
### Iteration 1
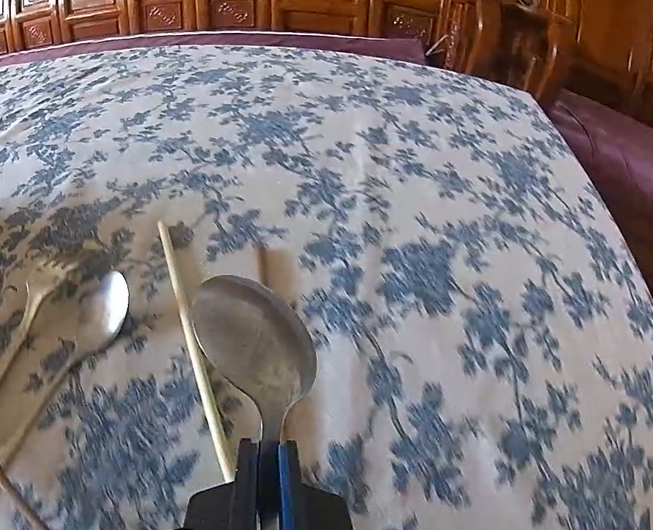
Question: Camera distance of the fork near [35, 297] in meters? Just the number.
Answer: 0.226

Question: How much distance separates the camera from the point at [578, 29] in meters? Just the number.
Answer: 1.023

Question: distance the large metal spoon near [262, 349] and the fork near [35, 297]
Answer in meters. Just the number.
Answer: 0.173


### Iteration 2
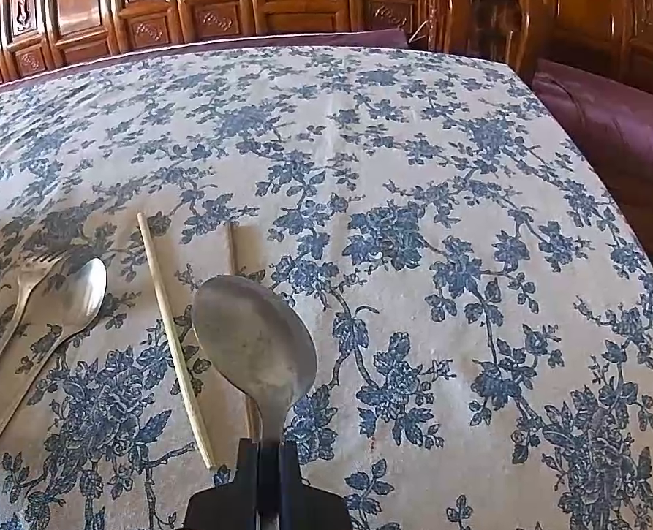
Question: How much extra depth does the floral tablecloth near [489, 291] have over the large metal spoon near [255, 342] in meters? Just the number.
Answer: 0.100

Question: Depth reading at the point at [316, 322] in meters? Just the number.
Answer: 0.222

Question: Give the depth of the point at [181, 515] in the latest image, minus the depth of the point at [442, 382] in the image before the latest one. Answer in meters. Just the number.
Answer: -0.065

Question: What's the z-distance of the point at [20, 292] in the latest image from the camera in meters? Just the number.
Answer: 0.241

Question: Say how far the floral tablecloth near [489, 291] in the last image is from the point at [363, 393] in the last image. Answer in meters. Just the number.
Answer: 0.099

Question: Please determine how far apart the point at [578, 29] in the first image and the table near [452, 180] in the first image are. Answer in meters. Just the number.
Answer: 1.116

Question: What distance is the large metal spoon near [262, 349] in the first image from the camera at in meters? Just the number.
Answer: 0.140

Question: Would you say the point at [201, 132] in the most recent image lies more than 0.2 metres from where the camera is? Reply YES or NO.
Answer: YES.

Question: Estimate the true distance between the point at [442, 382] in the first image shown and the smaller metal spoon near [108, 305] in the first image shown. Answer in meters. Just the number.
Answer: 0.181

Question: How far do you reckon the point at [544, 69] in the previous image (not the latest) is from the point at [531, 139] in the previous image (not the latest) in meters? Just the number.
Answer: 0.320

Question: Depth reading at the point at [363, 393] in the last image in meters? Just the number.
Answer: 0.192

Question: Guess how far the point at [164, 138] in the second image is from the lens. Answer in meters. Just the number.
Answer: 0.392

